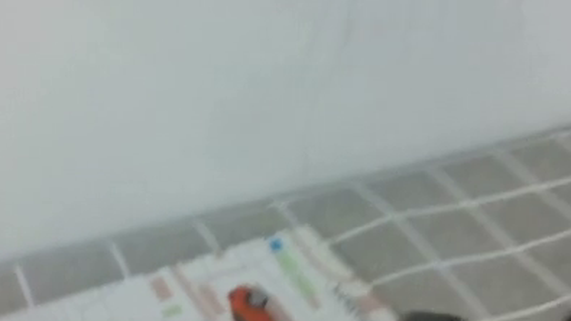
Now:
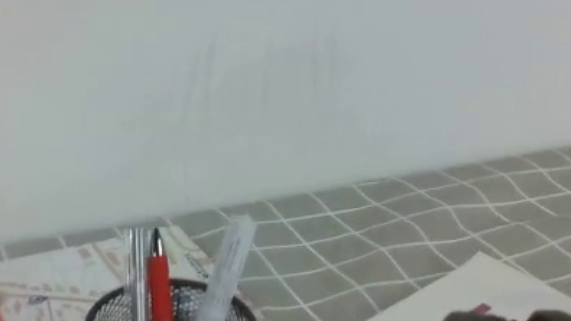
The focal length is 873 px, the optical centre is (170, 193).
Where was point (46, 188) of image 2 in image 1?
[89, 173]
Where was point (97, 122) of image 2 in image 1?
[173, 61]
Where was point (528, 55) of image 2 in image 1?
out of view
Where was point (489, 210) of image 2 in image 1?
out of view
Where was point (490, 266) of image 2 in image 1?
out of view
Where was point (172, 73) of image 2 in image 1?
out of view
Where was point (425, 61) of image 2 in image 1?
out of view
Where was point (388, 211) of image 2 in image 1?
out of view
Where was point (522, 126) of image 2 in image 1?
out of view
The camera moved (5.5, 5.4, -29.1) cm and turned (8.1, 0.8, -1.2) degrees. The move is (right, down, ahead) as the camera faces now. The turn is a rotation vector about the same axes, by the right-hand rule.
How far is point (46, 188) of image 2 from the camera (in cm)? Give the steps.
Same point in image 1: (89, 173)
Lens distortion: small
Corrected for the turn = (89, 173) rotated by (-8.1, -0.8, 1.2) degrees = (75, 295)
Disparity in y = 295 - 188 = 107 px
Pixels from centre = 295 - 193 = 102 px
Depth = (focal length * move down - pixels from centre * move ahead) / disparity = (873 * 5.4 - 102 * (-29.1)) / 107 = (4714.2 - (-2968.2)) / 107 = 7682.4 / 107 = 71.8 cm
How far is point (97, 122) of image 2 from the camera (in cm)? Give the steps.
Same point in image 1: (173, 61)
Lens distortion: small
Corrected for the turn = (173, 61) rotated by (-8.1, -0.8, 1.2) degrees = (162, 185)
Disparity in x = 162 - 97 = 65 px
Pixels from centre = 162 - 170 = -8 px
Depth = (focal length * move right - pixels from centre * move ahead) / disparity = (873 * 5.5 - (-8) * (-29.1)) / 65 = (4801.5 - 232.8) / 65 = 4568.7 / 65 = 70.3 cm
